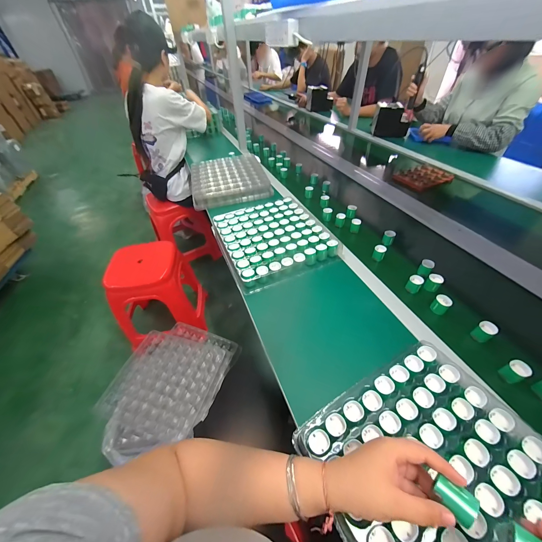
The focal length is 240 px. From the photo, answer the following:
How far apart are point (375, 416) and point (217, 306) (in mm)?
1201

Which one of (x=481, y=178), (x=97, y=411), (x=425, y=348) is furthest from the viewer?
(x=481, y=178)

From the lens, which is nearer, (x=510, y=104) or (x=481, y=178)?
(x=510, y=104)

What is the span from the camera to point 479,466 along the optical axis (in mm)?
325

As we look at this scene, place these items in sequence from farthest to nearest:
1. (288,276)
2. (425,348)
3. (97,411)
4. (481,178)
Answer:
(481,178), (97,411), (288,276), (425,348)

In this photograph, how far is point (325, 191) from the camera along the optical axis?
977 mm

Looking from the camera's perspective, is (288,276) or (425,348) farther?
(288,276)

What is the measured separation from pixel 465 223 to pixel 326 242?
1.147 m

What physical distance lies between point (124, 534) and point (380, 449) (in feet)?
0.852

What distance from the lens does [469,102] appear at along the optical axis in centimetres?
123.8

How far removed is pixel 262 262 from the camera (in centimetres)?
62.7

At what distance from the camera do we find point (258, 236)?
2.335 ft

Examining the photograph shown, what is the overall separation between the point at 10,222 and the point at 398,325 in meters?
2.214

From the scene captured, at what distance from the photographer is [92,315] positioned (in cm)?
135.6

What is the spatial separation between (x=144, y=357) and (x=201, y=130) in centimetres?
121.4

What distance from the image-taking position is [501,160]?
1188mm

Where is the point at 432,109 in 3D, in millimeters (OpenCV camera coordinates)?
(928, -924, 1363)

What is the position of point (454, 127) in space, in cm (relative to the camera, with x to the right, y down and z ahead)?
(93.1, -72.8, 120.4)

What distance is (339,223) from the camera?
786 mm

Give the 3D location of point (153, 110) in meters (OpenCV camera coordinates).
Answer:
(-0.563, -0.769, 1.138)

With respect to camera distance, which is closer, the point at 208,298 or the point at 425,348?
the point at 425,348

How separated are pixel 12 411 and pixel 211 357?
1.058 metres

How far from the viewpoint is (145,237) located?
2.099 m
